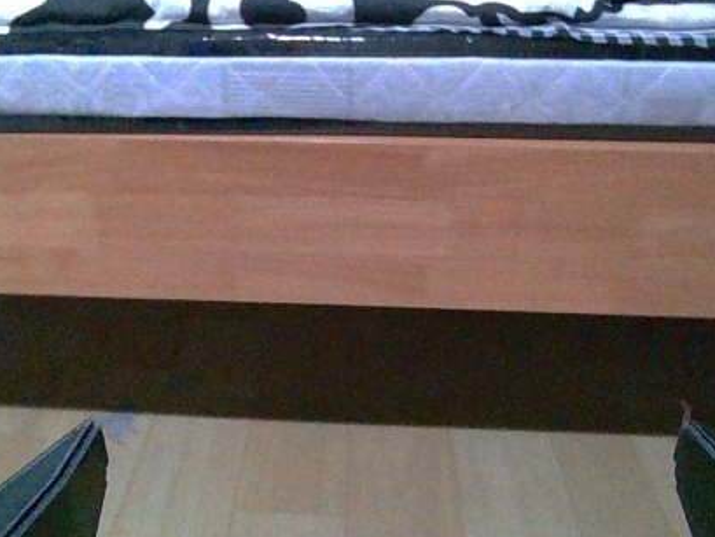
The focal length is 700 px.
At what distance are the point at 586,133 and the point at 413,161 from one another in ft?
0.526

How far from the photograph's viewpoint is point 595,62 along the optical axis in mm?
619

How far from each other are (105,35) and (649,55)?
49.1cm

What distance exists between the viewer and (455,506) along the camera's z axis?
783 mm

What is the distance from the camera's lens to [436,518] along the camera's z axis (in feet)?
2.519

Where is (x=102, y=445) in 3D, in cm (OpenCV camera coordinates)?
(-3.7, 2.6, 9.9)

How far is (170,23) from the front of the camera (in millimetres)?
645

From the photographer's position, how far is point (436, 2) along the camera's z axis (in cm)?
63.8

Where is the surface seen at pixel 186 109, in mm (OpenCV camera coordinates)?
(-159, -147, 642)

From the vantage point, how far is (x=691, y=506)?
9.7cm

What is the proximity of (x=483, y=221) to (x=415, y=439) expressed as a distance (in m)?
0.344

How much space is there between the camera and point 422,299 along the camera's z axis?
0.684m

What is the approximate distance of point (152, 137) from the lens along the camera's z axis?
62.9cm

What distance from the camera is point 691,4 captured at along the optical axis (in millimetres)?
644

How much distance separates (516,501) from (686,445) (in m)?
0.743

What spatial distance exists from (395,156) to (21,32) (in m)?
0.367

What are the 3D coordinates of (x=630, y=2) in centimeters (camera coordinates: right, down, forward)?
(24.9, -24.3, 65.2)

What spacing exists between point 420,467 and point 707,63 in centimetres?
52.0
